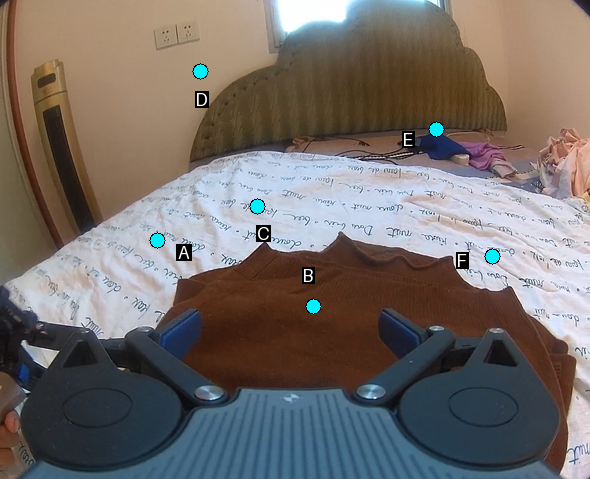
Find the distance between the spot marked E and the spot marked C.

Around 127.5 cm, point to point.

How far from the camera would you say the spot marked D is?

Looks like 83.1 cm.

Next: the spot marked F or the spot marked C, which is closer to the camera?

The spot marked F is closer.

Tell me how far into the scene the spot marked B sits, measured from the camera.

Its depth is about 28.8 cm.

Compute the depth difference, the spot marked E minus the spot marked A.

Around 84.5 cm, I think.

